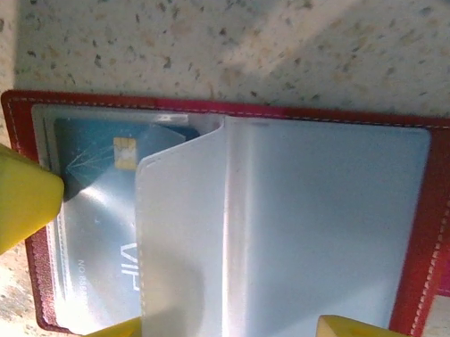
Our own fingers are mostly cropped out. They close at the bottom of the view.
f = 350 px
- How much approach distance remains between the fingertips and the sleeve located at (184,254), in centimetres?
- 0.8 cm forward.
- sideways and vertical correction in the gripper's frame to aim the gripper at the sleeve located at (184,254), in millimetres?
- To center the sleeve located at (184,254) on the tool axis, the gripper moves 14 mm left and 20 mm up.
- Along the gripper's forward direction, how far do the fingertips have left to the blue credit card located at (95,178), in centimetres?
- Approximately 4.7 cm.
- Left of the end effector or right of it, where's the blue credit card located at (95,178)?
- Left.
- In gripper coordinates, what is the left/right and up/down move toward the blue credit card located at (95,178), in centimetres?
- The sideways and vertical offset from the gripper's axis to the blue credit card located at (95,178) is 5.1 cm left and 2.6 cm up.
